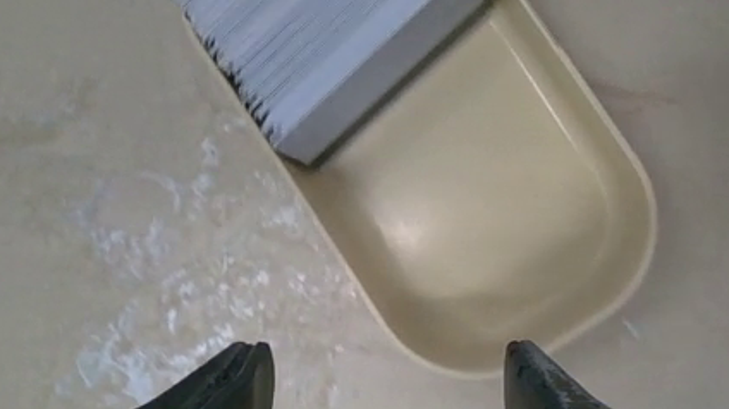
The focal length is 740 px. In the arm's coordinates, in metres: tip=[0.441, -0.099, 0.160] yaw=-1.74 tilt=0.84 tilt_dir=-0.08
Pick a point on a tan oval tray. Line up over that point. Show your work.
Tan oval tray: pixel (482, 205)
Going straight down, the gripper lands at: (438, 301)
Error right in the image ≈ 0.017 m
Error up in the image ≈ 0.037 m
Image right, in the arm's axes = (cos(yaw), sin(yaw)) = (cos(-1.74), sin(-1.74)) = (-0.168, -0.986)
Image up, in the arm's axes = (-sin(yaw), cos(yaw)) = (0.986, -0.168)
Move = error right * image right + error up * image up = 0.017 * (-0.168, -0.986) + 0.037 * (0.986, -0.168) = (0.034, -0.023) m
New position = tip + move = (0.441, -0.099) + (0.034, -0.023) = (0.475, -0.122) m
Length of the move = sqrt(0.034^2 + (-0.023)^2) = 0.041 m
Lined up to begin with (within 0.02 m)? 0.041 >= 0.02, so no
